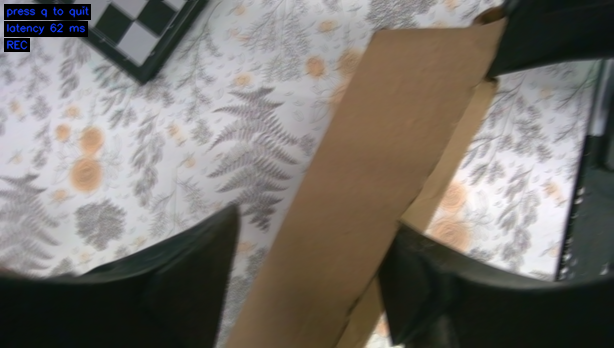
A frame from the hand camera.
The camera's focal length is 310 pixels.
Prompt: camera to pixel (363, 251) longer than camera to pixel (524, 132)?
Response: No.

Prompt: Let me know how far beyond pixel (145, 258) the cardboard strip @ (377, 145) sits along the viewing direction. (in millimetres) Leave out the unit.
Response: 45

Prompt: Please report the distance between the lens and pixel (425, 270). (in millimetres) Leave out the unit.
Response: 84

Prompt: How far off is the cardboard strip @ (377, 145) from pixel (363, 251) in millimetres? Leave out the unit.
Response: 44

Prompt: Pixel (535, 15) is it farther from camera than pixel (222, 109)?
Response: No.

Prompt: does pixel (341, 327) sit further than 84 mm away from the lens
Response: Yes.

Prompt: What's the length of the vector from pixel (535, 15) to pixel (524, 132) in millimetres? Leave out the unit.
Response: 251

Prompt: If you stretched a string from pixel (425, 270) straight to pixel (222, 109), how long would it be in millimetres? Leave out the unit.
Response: 305

